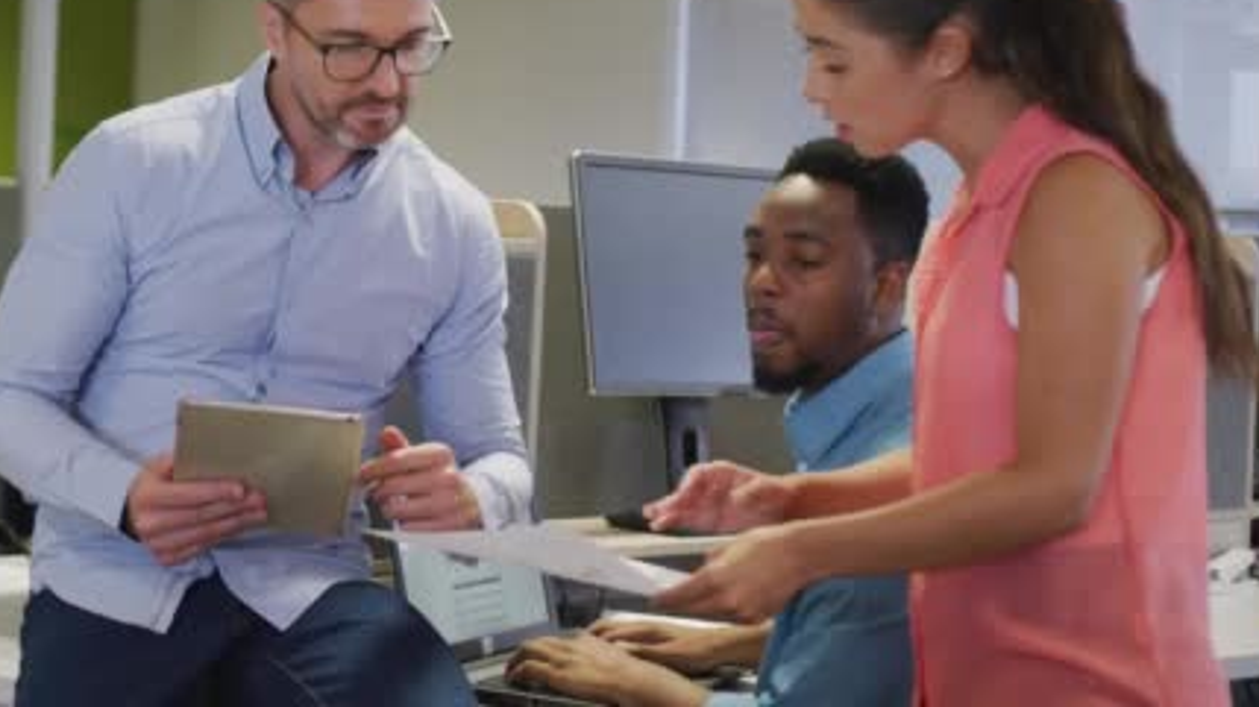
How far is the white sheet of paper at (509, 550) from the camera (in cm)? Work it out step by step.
Endpoints: (369, 531), (662, 594)
True span ≈ 21.6 cm
Span in the image = √((662 − 369)² + (594 − 531)²) = 300 px
Focal length ≈ 2440 px
Distance = focal length × true span / span in the image = 2440 × 21.6 / 300 = 175.7 cm
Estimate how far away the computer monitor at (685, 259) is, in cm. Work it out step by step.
Endpoints: (671, 159), (671, 397)
True span ≈ 29.8 cm
Span in the image = 397 − 159 = 238 px
Distance = focal length × true span / span in the image = 2440 × 29.8 / 238 = 305.5 cm
